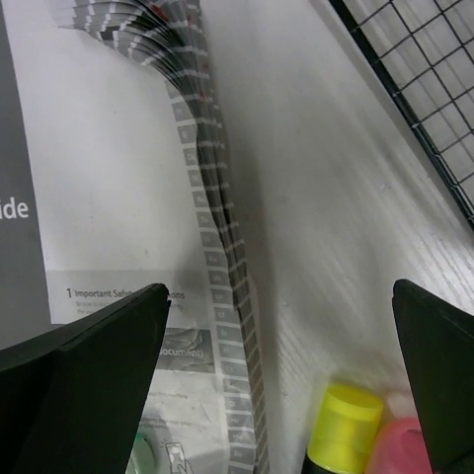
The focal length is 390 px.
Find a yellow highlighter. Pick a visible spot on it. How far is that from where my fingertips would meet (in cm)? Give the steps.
Where the fingertips would meet: at (279, 290), depth ≈ 14.9 cm
Yellow highlighter: at (349, 417), depth ≈ 16.5 cm
Forward = object depth - fingertip depth = 16.5 - 14.9 = 1.6 cm
Right of the fingertips ≈ 2.9 cm
Down from the fingertips ≈ 5.6 cm
Total distance = sqrt(forward^2 + right^2 + down^2) = sqrt(1.6^2 + 2.9^2 + 5.6^2) = 6.5 cm
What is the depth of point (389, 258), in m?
0.168
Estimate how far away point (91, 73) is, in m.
0.174
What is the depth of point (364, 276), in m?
0.170
